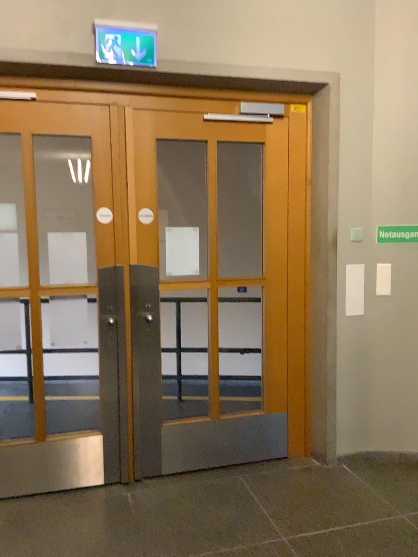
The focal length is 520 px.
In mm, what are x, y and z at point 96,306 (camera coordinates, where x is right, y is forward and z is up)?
(-662, 3031, -165)

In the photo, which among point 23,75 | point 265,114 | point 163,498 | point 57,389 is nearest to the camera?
point 23,75

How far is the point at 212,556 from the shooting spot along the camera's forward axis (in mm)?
2421

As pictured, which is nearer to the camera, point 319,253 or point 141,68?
point 141,68

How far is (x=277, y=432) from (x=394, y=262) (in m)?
1.34

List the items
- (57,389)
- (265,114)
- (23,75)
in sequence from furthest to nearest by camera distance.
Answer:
1. (57,389)
2. (265,114)
3. (23,75)

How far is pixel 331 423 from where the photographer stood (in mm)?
3313

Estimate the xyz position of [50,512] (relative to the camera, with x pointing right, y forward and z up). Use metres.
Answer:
(-0.88, 2.86, -1.29)

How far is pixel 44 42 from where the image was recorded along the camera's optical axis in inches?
105

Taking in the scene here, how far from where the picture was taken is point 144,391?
10.4 ft

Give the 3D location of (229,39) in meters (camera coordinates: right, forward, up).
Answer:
(0.12, 2.93, 1.36)

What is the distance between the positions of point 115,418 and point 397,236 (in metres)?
2.08

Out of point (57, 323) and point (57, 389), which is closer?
point (57, 323)

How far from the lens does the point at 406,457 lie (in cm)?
340

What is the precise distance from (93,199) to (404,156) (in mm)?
1922

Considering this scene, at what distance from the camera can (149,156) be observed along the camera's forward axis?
3.03 metres

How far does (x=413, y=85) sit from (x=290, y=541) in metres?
2.69

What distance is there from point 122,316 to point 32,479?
108 centimetres

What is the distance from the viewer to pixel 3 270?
2.92 meters

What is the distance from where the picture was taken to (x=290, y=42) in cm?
303

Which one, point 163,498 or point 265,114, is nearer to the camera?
point 163,498

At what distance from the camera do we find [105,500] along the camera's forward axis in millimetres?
2969

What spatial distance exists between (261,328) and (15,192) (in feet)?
5.64
